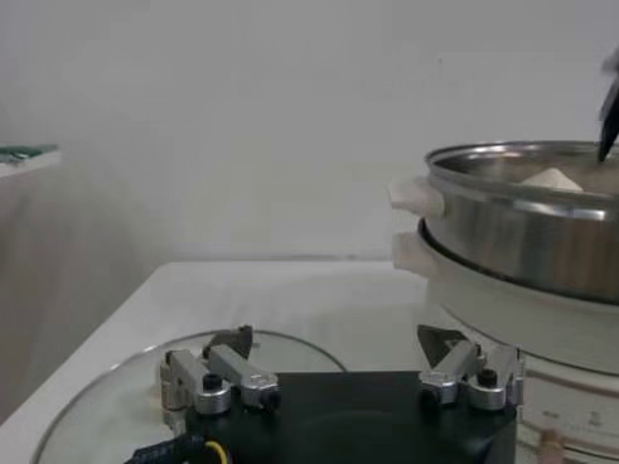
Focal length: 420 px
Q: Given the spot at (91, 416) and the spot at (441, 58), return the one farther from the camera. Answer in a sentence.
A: The spot at (441, 58) is the more distant one.
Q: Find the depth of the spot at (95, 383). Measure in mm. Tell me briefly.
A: About 432 millimeters from the camera.
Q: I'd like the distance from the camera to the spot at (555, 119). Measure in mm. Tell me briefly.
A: Close to 634 millimeters.
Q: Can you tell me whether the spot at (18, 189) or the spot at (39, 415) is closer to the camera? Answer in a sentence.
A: That would be the spot at (39, 415).
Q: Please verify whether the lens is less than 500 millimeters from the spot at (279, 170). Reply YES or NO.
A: NO.
